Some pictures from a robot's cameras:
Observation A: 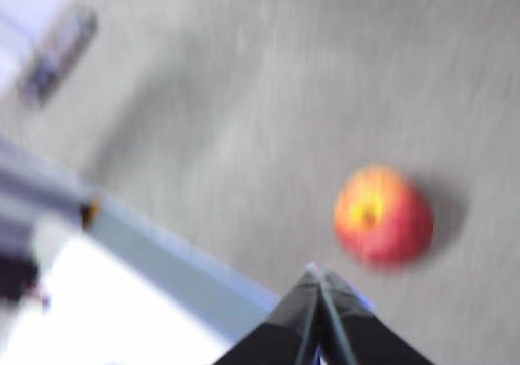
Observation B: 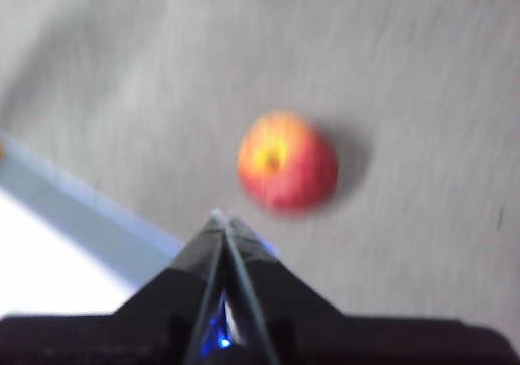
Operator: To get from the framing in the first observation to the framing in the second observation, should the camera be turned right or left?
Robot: right
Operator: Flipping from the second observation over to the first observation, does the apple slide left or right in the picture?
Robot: right
